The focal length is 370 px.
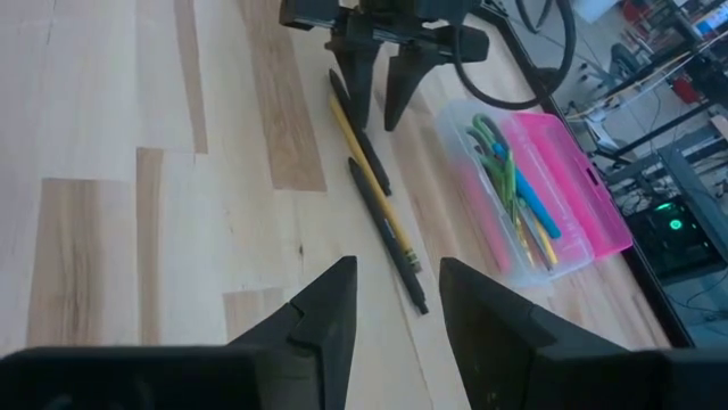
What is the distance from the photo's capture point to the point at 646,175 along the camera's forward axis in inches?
118.53

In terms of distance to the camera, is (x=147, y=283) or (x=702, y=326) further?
(x=702, y=326)

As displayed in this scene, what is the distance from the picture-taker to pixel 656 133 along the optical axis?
3.08 m

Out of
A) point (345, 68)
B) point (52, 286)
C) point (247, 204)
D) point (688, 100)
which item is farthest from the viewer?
point (688, 100)

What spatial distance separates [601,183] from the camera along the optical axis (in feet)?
1.76

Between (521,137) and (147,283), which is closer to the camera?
(147,283)

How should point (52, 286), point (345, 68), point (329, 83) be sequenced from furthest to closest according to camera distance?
point (329, 83), point (345, 68), point (52, 286)

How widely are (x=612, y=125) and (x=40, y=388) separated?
425.3cm

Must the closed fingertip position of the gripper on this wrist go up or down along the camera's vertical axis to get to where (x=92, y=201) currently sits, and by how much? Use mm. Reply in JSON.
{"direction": "up", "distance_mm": 23}

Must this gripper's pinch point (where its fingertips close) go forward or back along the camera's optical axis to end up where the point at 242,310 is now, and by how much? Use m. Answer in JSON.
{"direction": "forward", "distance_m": 0.114}

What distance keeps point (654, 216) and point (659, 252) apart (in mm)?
254

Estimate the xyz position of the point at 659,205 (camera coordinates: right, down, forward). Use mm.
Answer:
(2045, -20, 2544)

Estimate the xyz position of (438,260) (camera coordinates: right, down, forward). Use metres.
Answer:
(0.067, 0.047, 0.335)

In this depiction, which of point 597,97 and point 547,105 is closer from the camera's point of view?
point 547,105

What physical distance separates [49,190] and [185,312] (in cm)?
9.8

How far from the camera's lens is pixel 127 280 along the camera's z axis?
198 mm

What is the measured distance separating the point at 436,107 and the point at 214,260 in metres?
0.33

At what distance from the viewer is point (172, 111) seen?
0.26 meters

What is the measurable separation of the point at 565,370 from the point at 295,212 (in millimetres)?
241

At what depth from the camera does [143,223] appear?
21.5 cm

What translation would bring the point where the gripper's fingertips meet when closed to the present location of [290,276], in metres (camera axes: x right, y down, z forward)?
(-0.061, 0.027, 0.141)

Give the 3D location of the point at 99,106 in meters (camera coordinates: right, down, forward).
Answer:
(-0.169, -0.065, 0.233)

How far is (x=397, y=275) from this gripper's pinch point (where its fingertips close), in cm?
19.6

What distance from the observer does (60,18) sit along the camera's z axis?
0.808ft

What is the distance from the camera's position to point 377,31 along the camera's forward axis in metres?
0.30

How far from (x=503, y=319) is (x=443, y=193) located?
0.33 meters

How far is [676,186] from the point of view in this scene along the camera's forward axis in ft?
8.56
